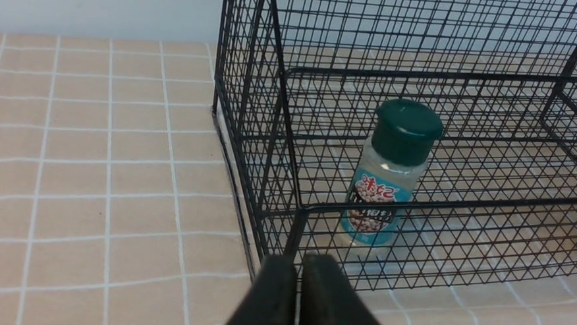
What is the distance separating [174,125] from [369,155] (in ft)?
0.740

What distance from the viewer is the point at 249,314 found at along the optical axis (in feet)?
0.298

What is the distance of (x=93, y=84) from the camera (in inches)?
20.91

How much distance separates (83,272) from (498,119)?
0.428 metres

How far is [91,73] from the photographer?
1.786ft

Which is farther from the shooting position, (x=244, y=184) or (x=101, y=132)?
(x=101, y=132)

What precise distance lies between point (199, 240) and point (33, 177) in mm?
132

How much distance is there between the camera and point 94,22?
0.584m

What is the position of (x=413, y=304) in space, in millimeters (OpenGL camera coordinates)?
(85, -96, -406)

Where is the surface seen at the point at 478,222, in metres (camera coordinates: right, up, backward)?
(0.151, -0.048, -0.476)

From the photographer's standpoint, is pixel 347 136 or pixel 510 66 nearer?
pixel 347 136

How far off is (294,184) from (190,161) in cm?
19.9

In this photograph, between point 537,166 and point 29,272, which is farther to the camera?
point 537,166

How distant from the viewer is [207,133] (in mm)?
509

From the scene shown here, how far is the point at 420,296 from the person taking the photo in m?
0.412

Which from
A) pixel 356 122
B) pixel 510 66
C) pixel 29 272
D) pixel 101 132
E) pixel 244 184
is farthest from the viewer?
pixel 510 66

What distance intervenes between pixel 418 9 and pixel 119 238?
42.5cm

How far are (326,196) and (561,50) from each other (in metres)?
0.465

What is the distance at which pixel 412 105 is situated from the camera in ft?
1.098

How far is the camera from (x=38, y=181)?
431 millimetres

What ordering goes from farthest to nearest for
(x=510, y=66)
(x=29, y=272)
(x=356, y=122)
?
(x=510, y=66) → (x=356, y=122) → (x=29, y=272)

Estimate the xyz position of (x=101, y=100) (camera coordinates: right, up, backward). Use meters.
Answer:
(-0.162, 0.054, -0.517)

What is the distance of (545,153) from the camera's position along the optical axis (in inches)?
22.82
